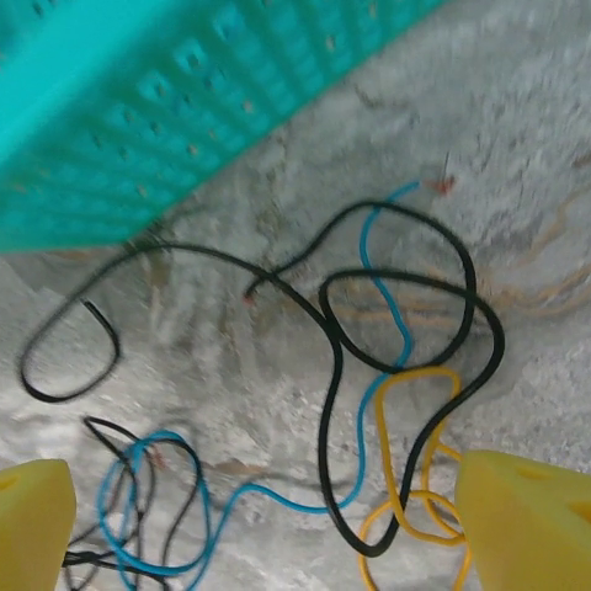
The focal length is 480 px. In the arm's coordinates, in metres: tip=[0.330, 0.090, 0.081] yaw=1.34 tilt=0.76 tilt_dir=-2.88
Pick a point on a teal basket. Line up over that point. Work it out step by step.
Teal basket: at (31, 123)
Spot straight below the gripper: (347, 446)
Error right in the image ≈ -0.023 m
Error up in the image ≈ 0.060 m
Image right, in the arm's axes = (cos(yaw), sin(yaw)) = (cos(1.34), sin(1.34)) = (0.229, 0.973)
Image up, in the arm's axes = (-sin(yaw), cos(yaw)) = (-0.973, 0.229)
Move = error right × image right + error up × image up = -0.023 × (0.229, 0.973) + 0.060 × (-0.973, 0.229) = (-0.064, -0.009) m
Goal = tip + move = (0.330, 0.090) + (-0.064, -0.009) = (0.266, 0.081) m
Length of the move = √((-0.064)² + (-0.009)²) = 0.065 m
Lined up to begin with (within 0.02 m)? 0.065 ≥ 0.02, so no
